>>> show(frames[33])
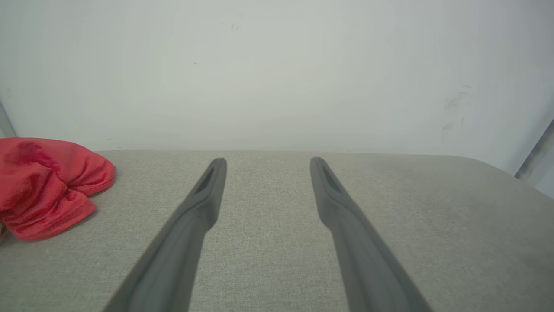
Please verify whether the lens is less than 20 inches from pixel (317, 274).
Yes.
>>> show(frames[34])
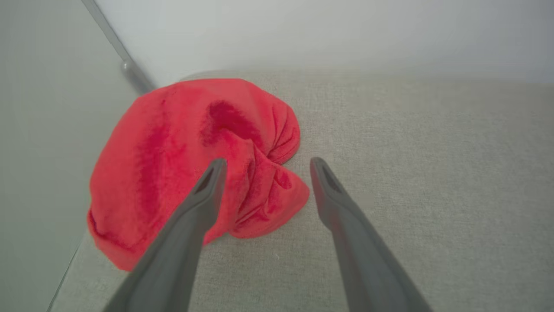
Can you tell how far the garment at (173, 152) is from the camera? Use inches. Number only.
6.1
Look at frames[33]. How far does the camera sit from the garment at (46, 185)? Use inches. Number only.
9.6
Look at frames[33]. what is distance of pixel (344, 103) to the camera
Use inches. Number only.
25.5
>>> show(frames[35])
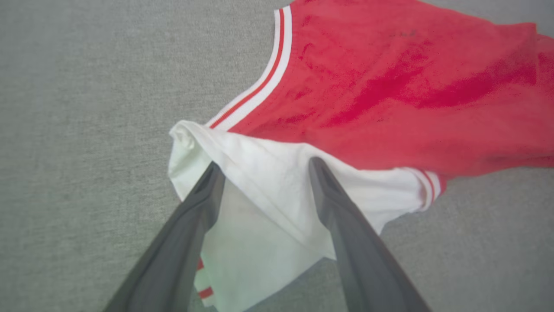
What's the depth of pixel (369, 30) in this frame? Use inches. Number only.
7.1
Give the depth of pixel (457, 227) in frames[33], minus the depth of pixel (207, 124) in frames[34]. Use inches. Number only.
5.8
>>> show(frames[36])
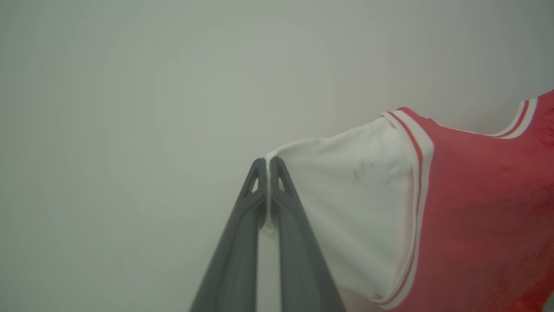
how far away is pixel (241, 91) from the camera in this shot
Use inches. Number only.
13.7
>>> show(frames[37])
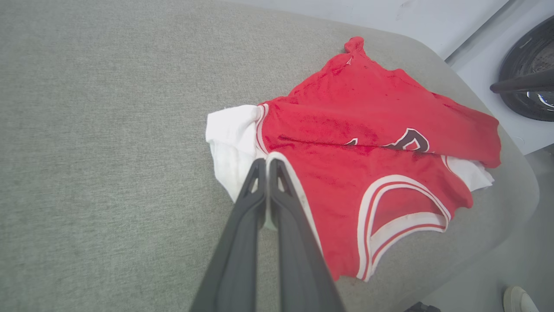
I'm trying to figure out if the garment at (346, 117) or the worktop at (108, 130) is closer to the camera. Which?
worktop
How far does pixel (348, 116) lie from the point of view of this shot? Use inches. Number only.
9.4
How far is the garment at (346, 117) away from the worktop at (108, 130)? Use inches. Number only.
9.2
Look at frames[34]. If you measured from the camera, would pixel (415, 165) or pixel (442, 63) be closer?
pixel (415, 165)
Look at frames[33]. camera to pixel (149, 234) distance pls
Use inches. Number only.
9.8
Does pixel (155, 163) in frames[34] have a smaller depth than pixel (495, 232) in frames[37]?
Yes.
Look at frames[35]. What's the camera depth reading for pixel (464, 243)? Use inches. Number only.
5.2
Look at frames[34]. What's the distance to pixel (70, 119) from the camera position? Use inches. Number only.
16.5
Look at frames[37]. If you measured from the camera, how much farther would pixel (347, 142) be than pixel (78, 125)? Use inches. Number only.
2.7
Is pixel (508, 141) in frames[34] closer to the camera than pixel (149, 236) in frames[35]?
No.
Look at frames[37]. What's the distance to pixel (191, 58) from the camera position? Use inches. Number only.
9.9
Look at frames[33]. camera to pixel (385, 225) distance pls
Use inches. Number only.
11.6
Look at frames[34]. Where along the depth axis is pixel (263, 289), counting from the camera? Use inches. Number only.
6.6
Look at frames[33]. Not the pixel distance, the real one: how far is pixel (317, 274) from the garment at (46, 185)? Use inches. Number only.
13.3
